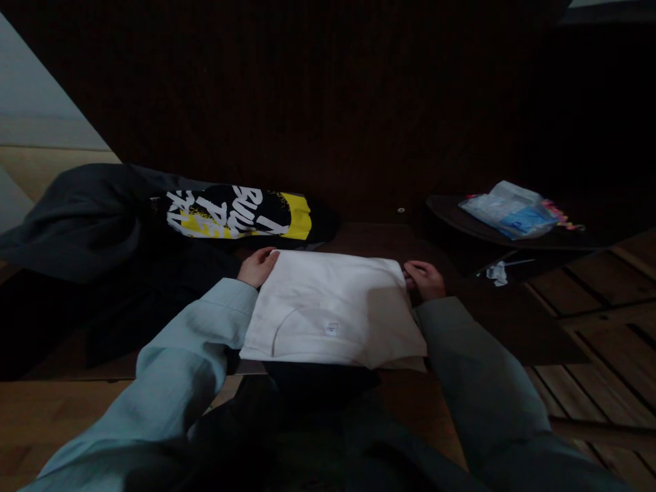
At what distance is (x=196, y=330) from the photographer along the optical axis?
0.272 metres

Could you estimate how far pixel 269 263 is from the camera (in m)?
0.387

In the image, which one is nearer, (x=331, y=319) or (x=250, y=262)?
(x=331, y=319)

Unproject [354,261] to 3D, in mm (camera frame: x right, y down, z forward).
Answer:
(53, 43, 440)

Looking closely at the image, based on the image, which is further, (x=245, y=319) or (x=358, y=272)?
(x=358, y=272)

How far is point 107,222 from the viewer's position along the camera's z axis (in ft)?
1.134

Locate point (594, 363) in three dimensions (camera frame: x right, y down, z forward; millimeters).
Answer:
(767, 449, 622)

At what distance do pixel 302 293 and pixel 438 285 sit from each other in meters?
0.242

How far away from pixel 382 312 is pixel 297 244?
260mm

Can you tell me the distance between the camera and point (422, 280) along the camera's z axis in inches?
15.41

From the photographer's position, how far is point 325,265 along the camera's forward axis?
42.5 cm

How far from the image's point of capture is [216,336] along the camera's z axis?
10.79 inches

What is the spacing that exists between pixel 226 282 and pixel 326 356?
0.689 feet

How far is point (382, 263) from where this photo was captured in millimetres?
443

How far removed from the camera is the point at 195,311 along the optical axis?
29.4 centimetres

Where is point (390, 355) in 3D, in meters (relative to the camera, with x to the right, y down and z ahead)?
(0.089, 0.209, 0.304)

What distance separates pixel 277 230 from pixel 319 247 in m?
0.114

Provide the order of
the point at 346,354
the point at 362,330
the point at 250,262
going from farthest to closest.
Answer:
the point at 250,262
the point at 362,330
the point at 346,354

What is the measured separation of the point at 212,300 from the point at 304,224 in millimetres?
260

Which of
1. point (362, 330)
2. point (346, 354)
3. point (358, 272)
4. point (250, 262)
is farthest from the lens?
point (358, 272)

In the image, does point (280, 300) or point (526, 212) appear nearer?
point (280, 300)

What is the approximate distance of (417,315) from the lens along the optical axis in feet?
1.252

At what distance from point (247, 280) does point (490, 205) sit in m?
0.512
